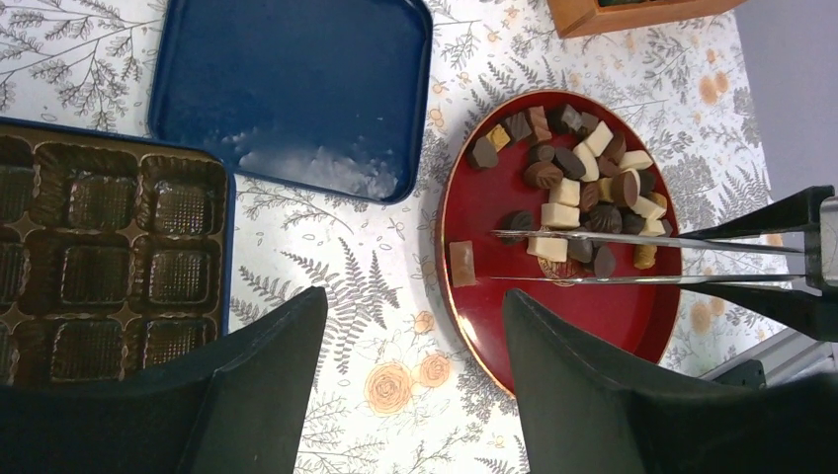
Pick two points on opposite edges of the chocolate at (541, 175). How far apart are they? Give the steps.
Actual size: about 3.6 cm
Edge pixels: (523, 175), (562, 175)
Apparent size = 562 - 523 = 39 px
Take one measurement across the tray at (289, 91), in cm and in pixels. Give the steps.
Actual size: about 19.4 cm
Edge pixels: (155, 77), (425, 104)
Apparent size = sqrt((425 - 155)^2 + (104 - 77)^2) = 271 px
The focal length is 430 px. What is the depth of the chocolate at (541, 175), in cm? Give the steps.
Depth = focal length * actual size / apparent size = 430 * 3.6 / 39 = 39.7 cm
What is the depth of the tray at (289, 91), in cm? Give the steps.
Depth = focal length * actual size / apparent size = 430 * 19.4 / 271 = 30.8 cm
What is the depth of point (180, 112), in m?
0.276
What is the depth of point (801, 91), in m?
0.619
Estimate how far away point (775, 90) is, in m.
0.639
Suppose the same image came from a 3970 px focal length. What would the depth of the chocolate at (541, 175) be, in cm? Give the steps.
Depth = focal length * actual size / apparent size = 3970 * 3.6 / 39 = 366.5 cm
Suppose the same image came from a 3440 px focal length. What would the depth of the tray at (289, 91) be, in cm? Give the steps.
Depth = focal length * actual size / apparent size = 3440 * 19.4 / 271 = 246.3 cm
